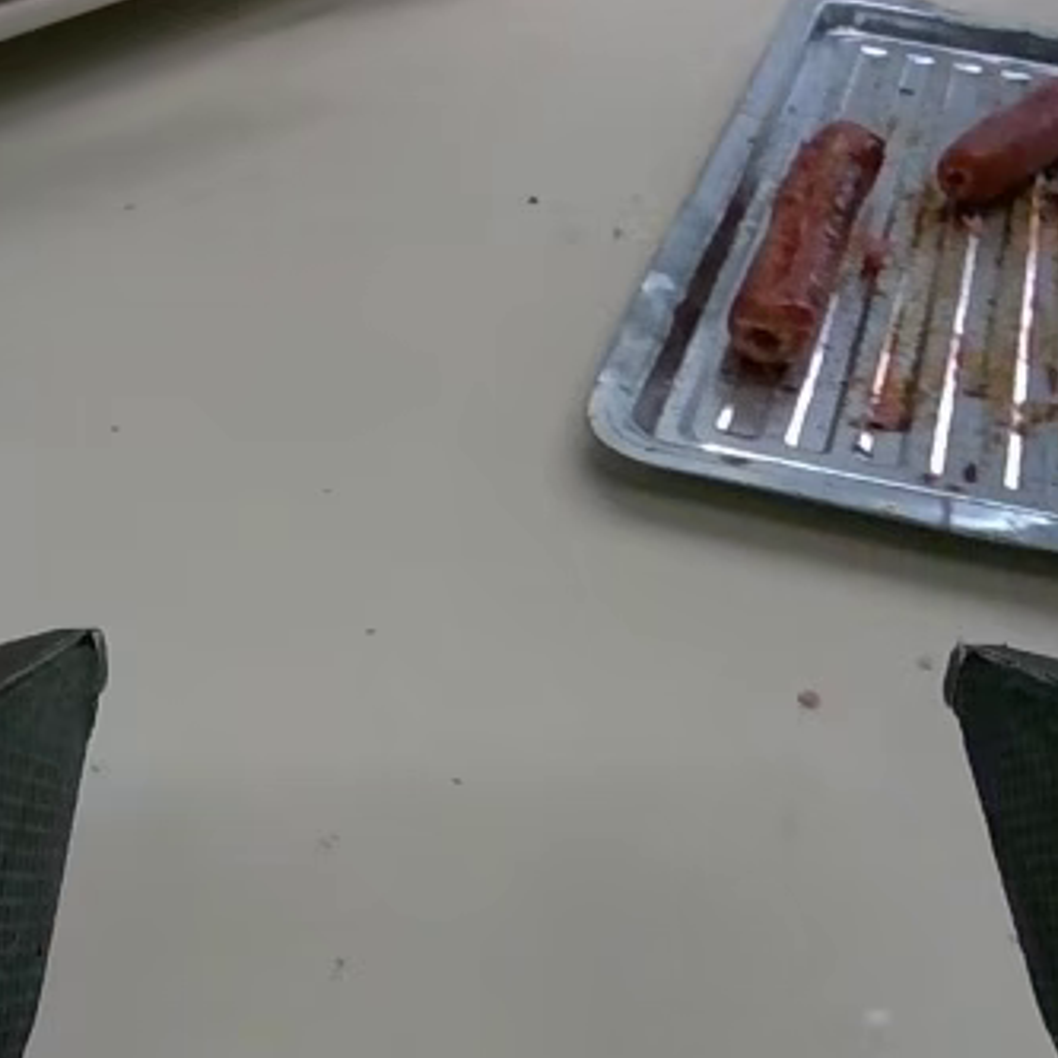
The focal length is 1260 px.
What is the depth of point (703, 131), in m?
0.314
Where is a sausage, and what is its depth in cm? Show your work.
Pixel: (792, 281)
Edges: (769, 229), (840, 257)
Span in the image = sqrt((840 - 769)^2 + (257 - 229)^2) = 76 px
Physical span: about 1.6 cm
Depth = focal length * physical span / span in the image = 1260 * 1.6 / 76 = 26.5 cm
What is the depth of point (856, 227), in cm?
28.5
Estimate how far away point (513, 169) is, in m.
0.295
